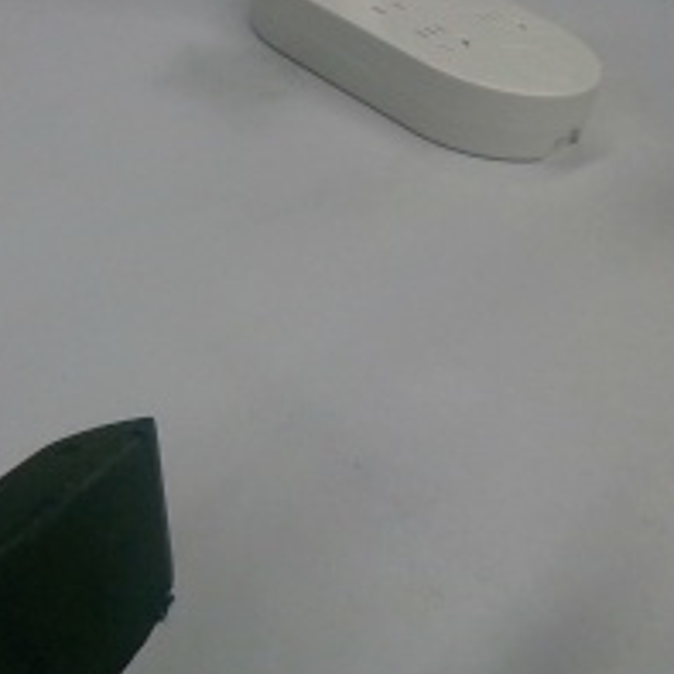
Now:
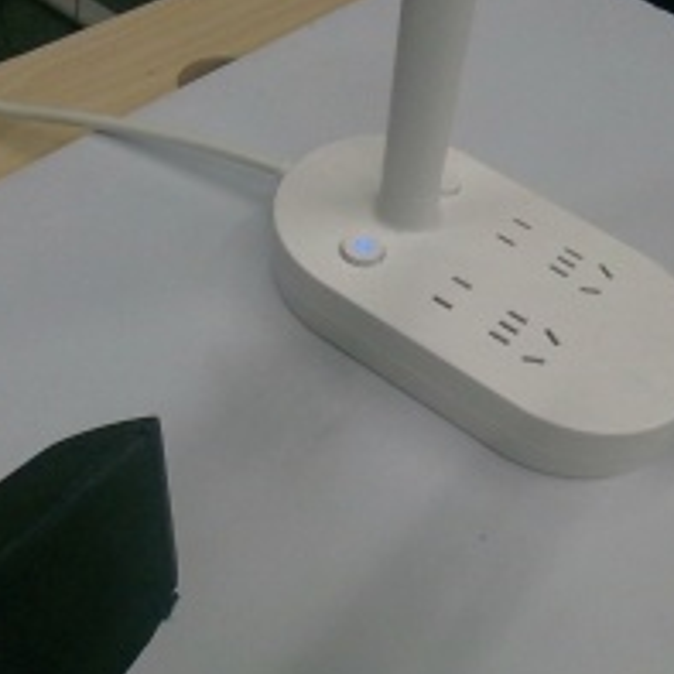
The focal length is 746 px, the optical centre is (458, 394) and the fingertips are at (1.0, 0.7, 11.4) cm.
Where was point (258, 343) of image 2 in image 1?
[225, 46]
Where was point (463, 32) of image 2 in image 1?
out of view
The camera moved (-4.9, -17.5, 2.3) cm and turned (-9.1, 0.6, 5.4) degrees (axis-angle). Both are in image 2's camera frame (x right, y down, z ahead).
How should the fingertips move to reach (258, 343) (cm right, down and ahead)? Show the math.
Match in image 1: (225, 46)
Lens distortion: small
With the camera's turn undone = (225, 46) rotated by (9.1, -0.6, -5.4) degrees = (154, -85)
Shift in y = -85 - 343 = -428 px
Pixels from centre = -85 - 394 = -479 px
Depth = (focal length * move down - pixels from centre * move ahead) / shift = (746 * (-17.5) - (-479) * 2.3) / (-428) = (-13055 - (-1101.7)) / (-428) = -11953.3 / (-428) = 27.9 cm
Right of the camera = (x - centre x) * depth / focal length = (258 - 458) * 27.9 / 746 = -7.5 cm
Down from the camera = (y - centre y) * depth / focal length = (343 - 394) * 27.9 / 746 = -1.9 cm
Offset = (right, down, depth) - fingertips = (-7.5, -1.9, 27.9) - (1.0, 0.7, 11.4) = (-8.5, -2.6, 16.5) cm
Would the fingertips close on that exact spot? no
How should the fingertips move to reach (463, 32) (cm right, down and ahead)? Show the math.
Match in image 1: out of view, so can't triangulate
Estimated depth ~ 22.3 cm
Right of the camera = (x - centre x) * depth / focal length = (463 - 458) * 22.3 / 746 = 0.1 cm
Down from the camera = (y - centre y) * depth / focal length = (32 - 394) * 22.3 / 746 = -10.8 cm
Offset = (right, down, depth) - fingertips = (0.1, -10.8, 22.3) - (1.0, 0.7, 11.4) = (-0.9, -11.5, 10.9) cm
Would the fingertips close on that exact spot? no
